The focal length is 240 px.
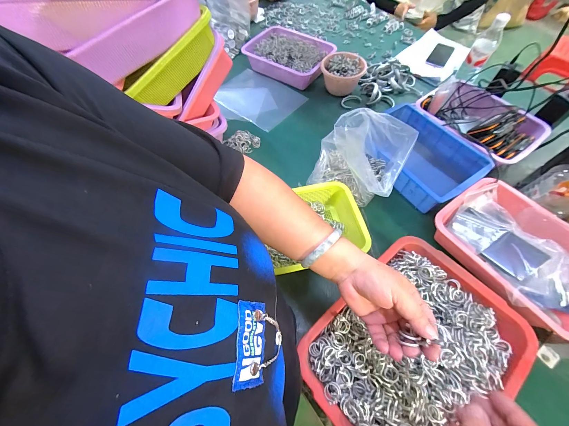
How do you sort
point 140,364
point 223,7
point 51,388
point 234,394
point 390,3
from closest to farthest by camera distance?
point 51,388, point 140,364, point 234,394, point 223,7, point 390,3

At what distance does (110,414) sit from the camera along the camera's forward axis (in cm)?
11.0

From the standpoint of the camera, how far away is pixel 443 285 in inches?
17.63

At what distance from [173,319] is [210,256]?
4.3 centimetres

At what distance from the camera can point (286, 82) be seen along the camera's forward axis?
2.892ft

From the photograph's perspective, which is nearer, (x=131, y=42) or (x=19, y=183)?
(x=19, y=183)

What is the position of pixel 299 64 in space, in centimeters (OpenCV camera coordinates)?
(5.1, -52.0, 84.0)

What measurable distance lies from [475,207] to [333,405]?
19.70 inches

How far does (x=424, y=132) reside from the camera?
0.677 metres

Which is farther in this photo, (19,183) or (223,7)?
(223,7)

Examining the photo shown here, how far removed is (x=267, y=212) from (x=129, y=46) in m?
0.432

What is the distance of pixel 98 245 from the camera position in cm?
12.5

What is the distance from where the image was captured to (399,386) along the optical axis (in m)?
0.365

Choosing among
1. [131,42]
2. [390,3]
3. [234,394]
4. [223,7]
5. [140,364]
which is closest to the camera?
[140,364]

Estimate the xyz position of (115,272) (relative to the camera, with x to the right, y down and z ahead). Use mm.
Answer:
(-90, 32, 128)

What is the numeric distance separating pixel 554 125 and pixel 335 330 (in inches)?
32.92

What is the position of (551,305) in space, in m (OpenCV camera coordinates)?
(0.496, 0.172, 0.445)

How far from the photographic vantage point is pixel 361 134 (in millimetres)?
423

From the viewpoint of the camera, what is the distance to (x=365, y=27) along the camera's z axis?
3.451ft

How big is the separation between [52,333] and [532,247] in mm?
677

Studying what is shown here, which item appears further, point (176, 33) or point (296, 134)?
point (296, 134)

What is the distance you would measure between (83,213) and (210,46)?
54.7 cm

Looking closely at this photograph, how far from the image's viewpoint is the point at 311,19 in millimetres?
1092
